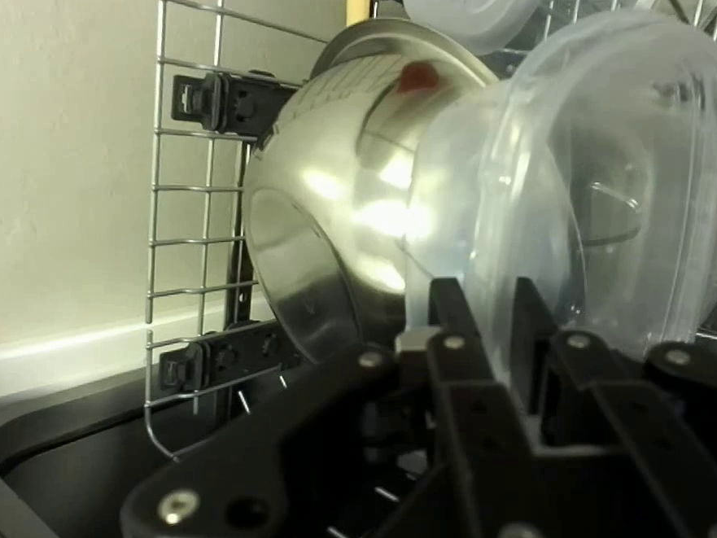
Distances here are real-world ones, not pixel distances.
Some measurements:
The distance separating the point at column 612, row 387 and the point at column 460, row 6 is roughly 30.0 cm.
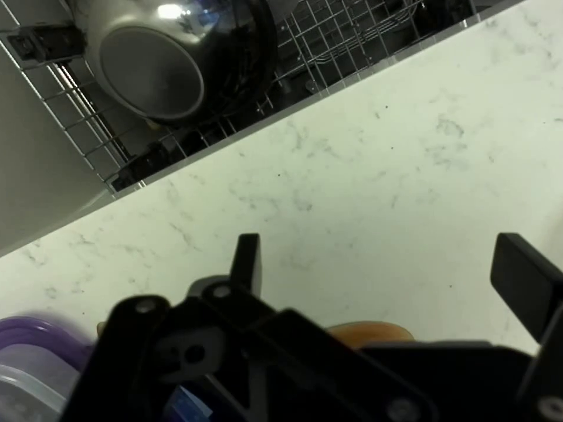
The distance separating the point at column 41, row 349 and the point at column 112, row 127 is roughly 35.9 cm.
